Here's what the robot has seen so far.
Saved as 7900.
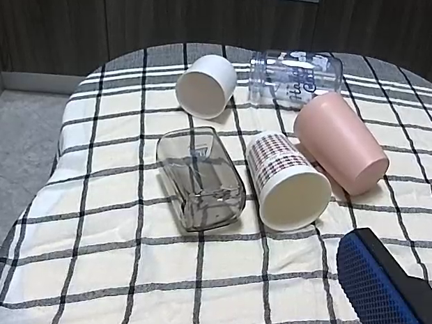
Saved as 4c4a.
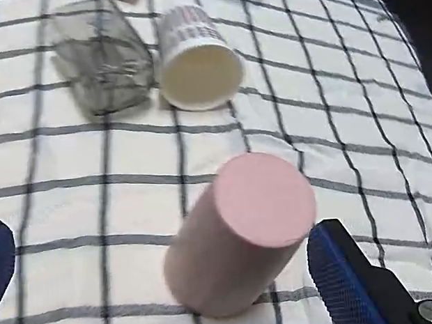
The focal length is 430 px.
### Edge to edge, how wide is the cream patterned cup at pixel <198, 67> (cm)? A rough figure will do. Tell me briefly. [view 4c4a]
Looks like 7cm.

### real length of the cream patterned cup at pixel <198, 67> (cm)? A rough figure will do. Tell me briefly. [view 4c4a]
My estimate is 10cm.

